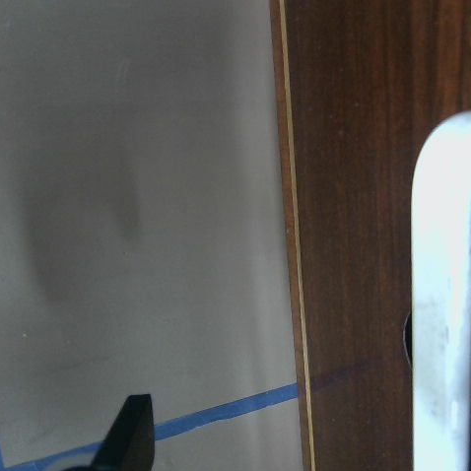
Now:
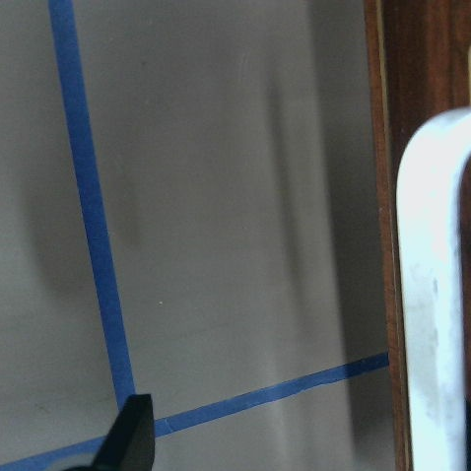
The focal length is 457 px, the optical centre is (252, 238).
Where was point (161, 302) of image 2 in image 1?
[25, 335]
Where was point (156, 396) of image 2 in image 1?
[21, 437]
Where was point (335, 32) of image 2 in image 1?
[231, 41]
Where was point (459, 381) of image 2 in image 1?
moved
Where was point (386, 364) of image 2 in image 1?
[293, 396]
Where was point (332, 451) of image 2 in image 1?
out of view
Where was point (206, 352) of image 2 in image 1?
[81, 388]
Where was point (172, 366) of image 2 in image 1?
[41, 404]
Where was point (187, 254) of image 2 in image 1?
[57, 282]
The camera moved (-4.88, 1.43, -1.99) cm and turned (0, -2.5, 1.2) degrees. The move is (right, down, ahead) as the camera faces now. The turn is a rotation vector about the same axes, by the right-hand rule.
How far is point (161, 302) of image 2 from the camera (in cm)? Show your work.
Match in image 1: (25, 335)
Lens distortion: small
Corrected for the turn = (25, 335) rotated by (0, 2.5, -1.2) degrees = (51, 337)
Shift in x = 51 − 161 = -110 px
Pixels from centre = 51 − 252 = -201 px
Depth = (focal length × move right − pixels from centre × move ahead) / shift = (457 × (-4.88) − (-201) × (-1.99)) / (-110) = (-2230.16 − 399.99) / (-110) = -2630.15 / (-110) = 23.9 cm
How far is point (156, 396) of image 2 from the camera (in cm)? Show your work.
Match in image 1: (21, 437)
Lens distortion: small
Corrected for the turn = (21, 437) rotated by (0, 2.5, -1.2) degrees = (50, 437)
Shift in x = 50 − 156 = -106 px
Pixels from centre = 50 − 252 = -202 px
Depth = (focal length × move right − pixels from centre × move ahead) / shift = (457 × (-4.88) − (-202) × (-1.99)) / (-106) = (-2230.16 − 401.98) / (-106) = -2632.14 / (-106) = 24.8 cm
